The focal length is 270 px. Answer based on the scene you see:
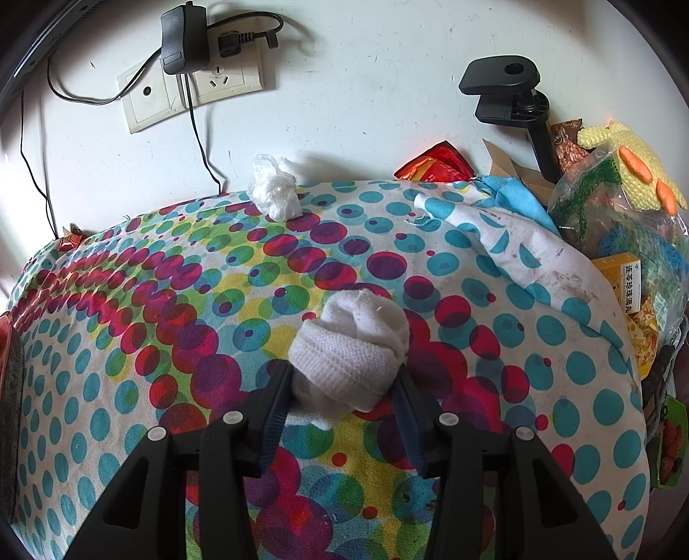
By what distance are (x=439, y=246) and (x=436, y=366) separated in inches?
4.04

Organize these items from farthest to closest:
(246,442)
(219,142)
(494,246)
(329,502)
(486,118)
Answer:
(219,142) > (486,118) > (494,246) > (329,502) > (246,442)

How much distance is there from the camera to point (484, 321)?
0.146 m

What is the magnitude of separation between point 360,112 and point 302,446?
0.284 m

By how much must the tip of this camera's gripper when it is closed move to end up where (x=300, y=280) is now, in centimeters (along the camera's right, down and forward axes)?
(-2.8, -4.8, 5.0)

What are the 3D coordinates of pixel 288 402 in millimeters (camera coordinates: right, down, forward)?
(-21, 42, 100)

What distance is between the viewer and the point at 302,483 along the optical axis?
96 millimetres

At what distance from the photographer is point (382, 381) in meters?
0.099

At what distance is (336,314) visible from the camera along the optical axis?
4.57 inches

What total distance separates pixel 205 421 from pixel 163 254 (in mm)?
176

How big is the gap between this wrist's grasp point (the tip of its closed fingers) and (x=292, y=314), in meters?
0.050

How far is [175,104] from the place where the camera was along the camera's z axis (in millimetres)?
179

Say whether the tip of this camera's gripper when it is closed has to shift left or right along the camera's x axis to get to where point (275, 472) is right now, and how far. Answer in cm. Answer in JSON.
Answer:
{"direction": "left", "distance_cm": 3.0}

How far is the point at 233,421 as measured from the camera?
7.2 centimetres

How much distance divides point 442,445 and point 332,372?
49 millimetres

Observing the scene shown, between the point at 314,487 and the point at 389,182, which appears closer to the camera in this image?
the point at 314,487

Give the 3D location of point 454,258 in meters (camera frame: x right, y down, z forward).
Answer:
(0.086, -0.029, 0.183)

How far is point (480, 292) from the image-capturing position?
161mm

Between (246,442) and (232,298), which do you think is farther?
(232,298)

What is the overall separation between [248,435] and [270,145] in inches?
10.72

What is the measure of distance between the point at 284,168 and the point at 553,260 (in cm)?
27.3

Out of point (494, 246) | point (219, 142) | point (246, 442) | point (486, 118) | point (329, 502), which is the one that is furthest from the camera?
point (219, 142)

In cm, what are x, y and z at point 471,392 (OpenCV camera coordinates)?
(6.8, 4.9, 11.8)

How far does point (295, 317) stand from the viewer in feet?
0.521

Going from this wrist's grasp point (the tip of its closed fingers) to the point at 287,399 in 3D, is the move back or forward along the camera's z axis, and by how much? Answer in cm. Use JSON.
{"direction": "back", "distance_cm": 3.0}

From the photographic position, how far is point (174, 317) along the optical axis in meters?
0.163

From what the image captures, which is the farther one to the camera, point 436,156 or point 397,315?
point 436,156
